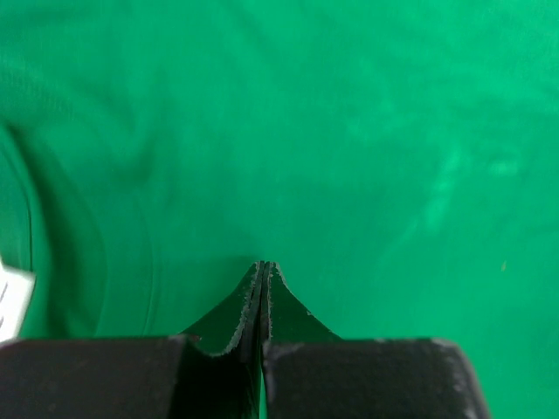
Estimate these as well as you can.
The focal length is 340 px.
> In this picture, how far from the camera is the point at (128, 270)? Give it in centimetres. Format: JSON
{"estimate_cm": 15.4}
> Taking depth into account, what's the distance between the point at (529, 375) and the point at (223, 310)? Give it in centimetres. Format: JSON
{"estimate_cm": 22.2}
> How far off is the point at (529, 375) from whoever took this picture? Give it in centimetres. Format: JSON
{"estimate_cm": 21.2}
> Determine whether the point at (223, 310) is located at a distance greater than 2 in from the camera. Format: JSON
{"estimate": true}
